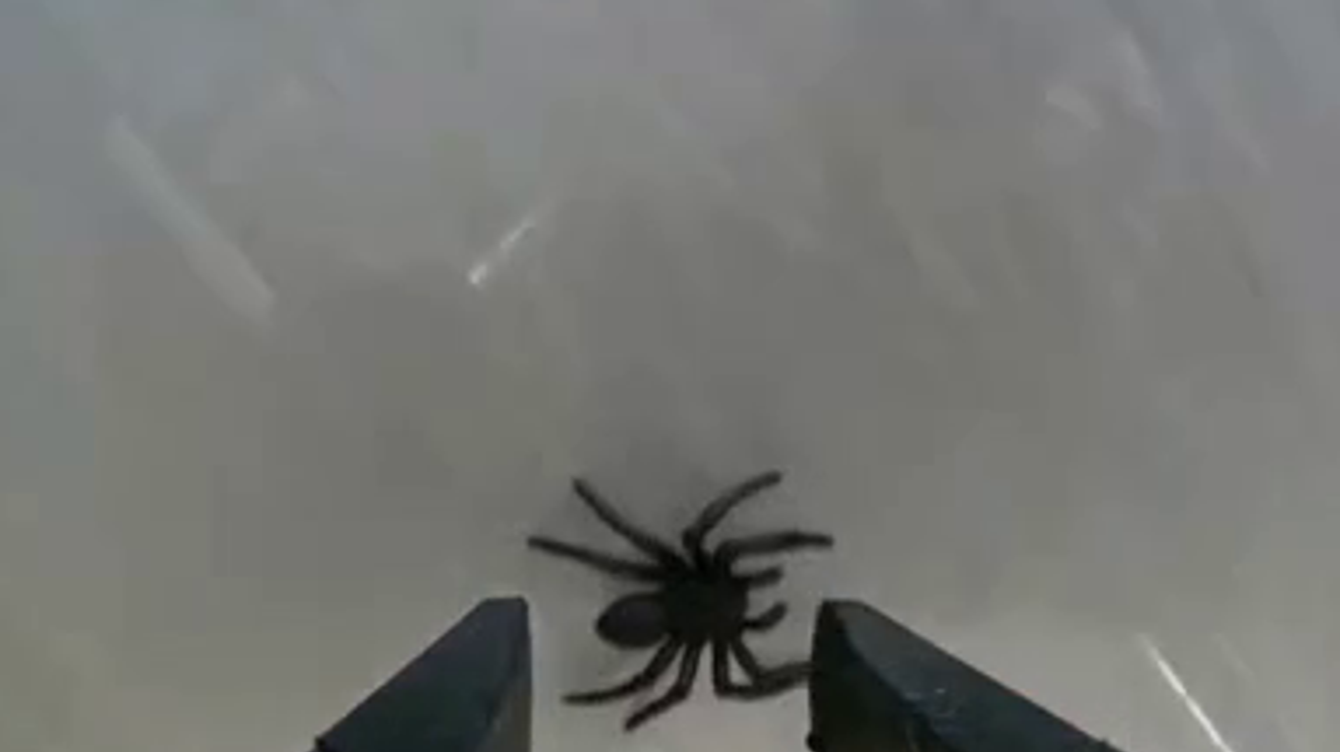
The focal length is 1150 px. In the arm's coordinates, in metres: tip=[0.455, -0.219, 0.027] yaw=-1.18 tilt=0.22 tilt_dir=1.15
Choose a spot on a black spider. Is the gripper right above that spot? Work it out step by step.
Black spider: at (687, 617)
Spot straight below the gripper: (712, 604)
Gap right in the picture ≈ -0.003 m
Gap up in the picture ≈ -0.001 m
Picture right, in the arm's axes = (cos(yaw), sin(yaw)) = (cos(-1.18), sin(-1.18)) = (0.381, -0.925)
Picture up, in the arm's axes = (-sin(yaw), cos(yaw)) = (0.925, 0.381)
Move = gap right × picture right + gap up × picture up = -0.003 × (0.381, -0.925) + (-0.001) × (0.925, 0.381) = (-0.002, 0.002) m
New position = tip + move = (0.455, -0.219) + (-0.002, 0.002) = (0.453, -0.217) m
Length of the move = √((-0.002)² + 0.002²) = 0.003 m
Lined up (within 0.02 m)? 0.003 < 0.02, so yes
